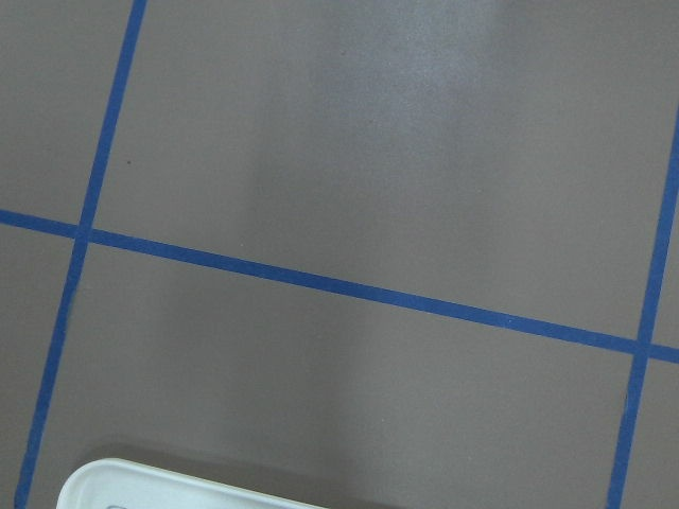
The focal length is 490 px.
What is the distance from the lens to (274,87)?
35.5cm

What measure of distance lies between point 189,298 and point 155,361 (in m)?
0.050

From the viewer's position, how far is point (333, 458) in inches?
13.48

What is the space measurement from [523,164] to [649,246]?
10.5 centimetres

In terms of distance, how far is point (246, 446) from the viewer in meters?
0.344

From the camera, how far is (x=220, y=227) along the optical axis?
352 millimetres

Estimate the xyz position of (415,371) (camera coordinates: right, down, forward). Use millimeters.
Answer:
(53, 84, 344)

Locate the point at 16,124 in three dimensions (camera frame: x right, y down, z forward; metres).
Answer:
(-0.238, -0.094, 0.359)

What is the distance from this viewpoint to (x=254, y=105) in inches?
13.99

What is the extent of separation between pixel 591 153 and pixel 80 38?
15.02 inches

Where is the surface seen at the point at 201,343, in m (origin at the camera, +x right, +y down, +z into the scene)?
(-0.099, 0.064, 0.348)

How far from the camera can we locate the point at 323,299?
1.140ft

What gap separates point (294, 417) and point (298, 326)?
6.4cm

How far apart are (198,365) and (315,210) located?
0.453 ft

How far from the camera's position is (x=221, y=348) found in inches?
13.70

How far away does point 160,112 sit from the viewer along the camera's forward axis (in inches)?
14.05

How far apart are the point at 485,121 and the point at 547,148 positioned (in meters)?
0.048

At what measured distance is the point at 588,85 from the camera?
34.9 cm
